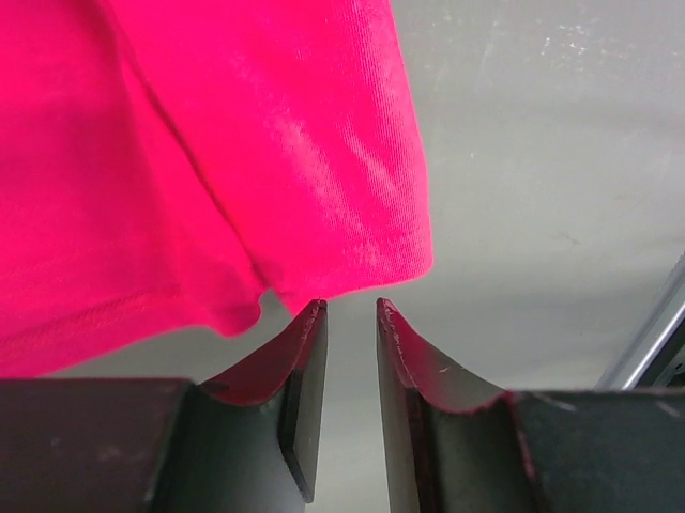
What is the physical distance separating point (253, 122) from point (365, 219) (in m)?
0.050

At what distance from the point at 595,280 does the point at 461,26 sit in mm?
173

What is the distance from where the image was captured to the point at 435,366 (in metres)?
0.088

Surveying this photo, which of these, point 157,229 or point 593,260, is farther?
point 593,260

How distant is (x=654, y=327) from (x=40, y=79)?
365 millimetres

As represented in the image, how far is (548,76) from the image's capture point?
15.3 cm

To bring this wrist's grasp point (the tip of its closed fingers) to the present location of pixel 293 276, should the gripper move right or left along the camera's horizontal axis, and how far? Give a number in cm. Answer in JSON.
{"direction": "left", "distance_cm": 2.0}

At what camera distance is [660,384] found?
32.4cm

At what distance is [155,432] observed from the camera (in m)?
0.034

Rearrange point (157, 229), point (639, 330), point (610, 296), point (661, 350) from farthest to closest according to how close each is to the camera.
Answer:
point (661, 350)
point (639, 330)
point (610, 296)
point (157, 229)

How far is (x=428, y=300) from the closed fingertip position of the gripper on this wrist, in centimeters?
6.1

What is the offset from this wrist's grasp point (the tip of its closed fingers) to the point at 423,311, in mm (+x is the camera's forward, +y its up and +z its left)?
(51, -7, -35)

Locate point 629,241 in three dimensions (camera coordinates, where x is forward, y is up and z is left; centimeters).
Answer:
(22.8, 0.9, -15.5)

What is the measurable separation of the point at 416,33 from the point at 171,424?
13.0cm

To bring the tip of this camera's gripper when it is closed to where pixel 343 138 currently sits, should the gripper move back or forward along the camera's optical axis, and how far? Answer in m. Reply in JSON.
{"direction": "back", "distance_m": 0.022}

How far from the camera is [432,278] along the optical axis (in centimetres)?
19.0

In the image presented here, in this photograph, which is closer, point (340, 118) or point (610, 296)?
point (340, 118)

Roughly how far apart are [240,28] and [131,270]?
83mm

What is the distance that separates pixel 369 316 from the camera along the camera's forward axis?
0.624 ft

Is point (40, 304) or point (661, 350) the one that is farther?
point (661, 350)

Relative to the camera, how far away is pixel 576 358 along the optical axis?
0.924ft

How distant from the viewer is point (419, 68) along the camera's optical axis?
0.443 ft

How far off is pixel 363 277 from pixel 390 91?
6.6cm

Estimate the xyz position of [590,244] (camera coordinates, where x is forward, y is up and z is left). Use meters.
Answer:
(0.217, 0.007, -0.127)

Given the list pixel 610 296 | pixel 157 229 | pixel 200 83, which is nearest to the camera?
pixel 200 83

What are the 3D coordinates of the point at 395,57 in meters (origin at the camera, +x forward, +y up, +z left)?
(0.116, 0.056, -0.013)

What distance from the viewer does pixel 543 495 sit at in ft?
0.099
